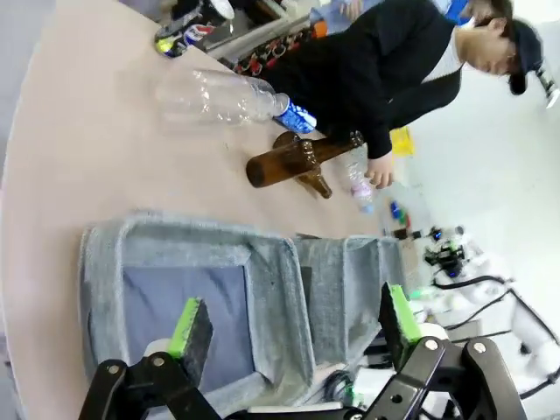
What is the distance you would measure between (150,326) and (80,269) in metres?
0.098

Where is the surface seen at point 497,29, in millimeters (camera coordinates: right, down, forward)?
(623, -533, 640)

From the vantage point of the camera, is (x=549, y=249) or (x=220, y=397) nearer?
(x=220, y=397)

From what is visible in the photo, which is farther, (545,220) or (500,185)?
(500,185)

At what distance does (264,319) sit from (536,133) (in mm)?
3570

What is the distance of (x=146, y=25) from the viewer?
37.3 centimetres

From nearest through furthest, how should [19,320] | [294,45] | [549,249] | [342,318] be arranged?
[19,320]
[342,318]
[294,45]
[549,249]

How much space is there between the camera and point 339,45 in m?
0.764

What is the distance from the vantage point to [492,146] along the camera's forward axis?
2836 mm

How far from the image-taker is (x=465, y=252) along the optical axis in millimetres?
937

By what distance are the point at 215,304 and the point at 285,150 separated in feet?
0.831

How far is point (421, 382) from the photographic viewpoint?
2.88 inches

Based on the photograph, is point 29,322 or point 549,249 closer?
point 29,322

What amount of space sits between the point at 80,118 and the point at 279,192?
15.14 inches

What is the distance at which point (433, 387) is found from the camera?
8.7 cm

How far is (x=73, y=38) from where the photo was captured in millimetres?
267

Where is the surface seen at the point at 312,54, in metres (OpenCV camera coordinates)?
(0.093, -0.462, 0.831)

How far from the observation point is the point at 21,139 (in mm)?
213

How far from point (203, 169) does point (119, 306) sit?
0.263 meters

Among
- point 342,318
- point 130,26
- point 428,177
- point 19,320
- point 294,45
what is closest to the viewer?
point 19,320

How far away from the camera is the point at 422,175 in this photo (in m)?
3.347

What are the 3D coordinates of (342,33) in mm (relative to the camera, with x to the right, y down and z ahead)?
(173, -505, 772)

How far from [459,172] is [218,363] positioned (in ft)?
11.344
